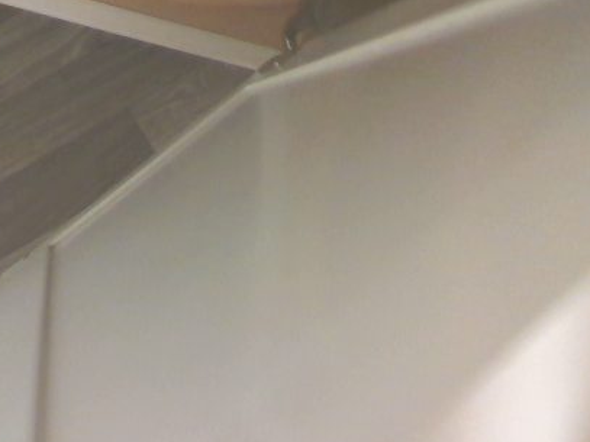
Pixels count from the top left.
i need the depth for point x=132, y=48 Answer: 85.1 cm
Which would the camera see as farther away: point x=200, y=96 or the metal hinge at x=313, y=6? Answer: Point x=200, y=96
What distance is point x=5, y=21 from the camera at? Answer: 81.8 cm
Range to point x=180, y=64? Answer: 86.4 cm
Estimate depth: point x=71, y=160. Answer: 84.6 cm
